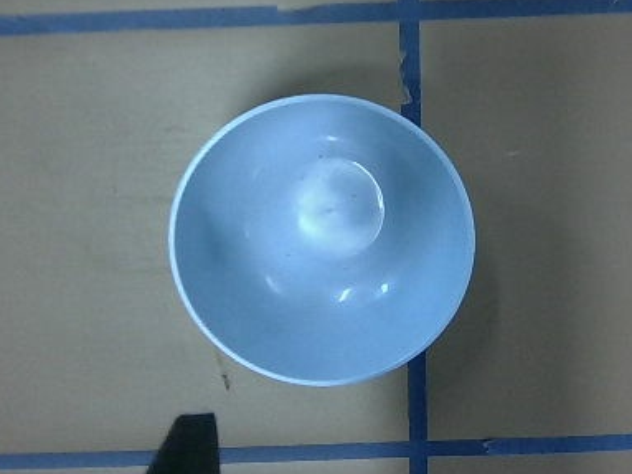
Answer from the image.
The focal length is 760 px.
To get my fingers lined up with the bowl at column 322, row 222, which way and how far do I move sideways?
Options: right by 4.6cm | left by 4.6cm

left by 4.6cm

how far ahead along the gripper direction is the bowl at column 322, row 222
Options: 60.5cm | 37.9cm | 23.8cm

23.8cm

